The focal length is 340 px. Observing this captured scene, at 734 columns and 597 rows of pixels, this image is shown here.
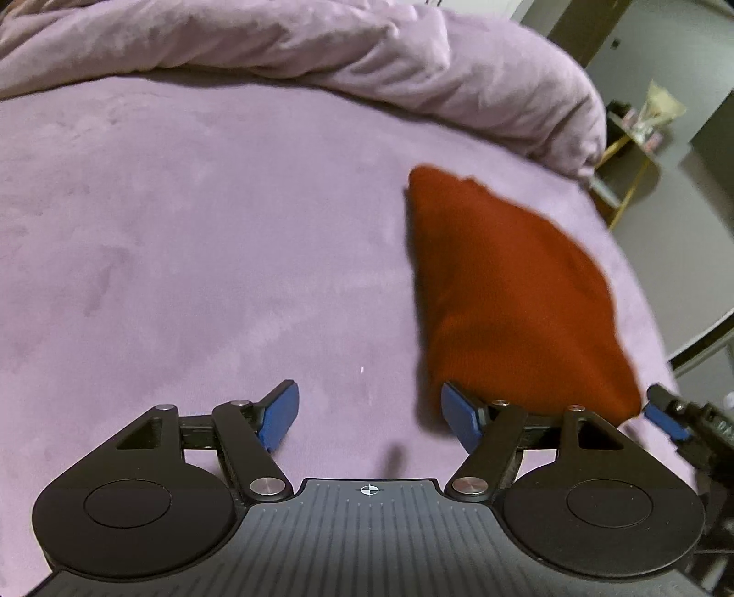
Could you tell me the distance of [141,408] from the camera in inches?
5.73

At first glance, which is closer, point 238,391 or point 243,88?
point 238,391

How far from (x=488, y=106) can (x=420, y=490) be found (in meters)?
0.575

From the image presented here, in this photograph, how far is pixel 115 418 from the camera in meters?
0.135

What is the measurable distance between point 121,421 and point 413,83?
0.526 metres

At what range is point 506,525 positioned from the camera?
49 mm

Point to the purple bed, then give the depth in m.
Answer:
(206, 239), 0.226 m

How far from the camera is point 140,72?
33.3 centimetres

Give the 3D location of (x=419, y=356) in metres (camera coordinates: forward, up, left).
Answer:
(0.233, -0.037, -0.036)

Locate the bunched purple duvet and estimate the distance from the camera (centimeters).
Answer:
(320, 50), 37.9 centimeters

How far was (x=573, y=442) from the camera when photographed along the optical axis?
0.069 metres

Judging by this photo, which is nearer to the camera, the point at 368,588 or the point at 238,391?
the point at 368,588

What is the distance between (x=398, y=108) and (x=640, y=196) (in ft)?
6.525

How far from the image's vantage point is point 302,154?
0.323m

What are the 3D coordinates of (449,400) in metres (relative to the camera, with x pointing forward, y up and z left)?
(0.122, -0.037, -0.031)

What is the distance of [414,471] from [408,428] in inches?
1.09

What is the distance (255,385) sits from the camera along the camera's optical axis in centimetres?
18.2

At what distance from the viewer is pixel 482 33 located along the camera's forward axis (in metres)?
0.449
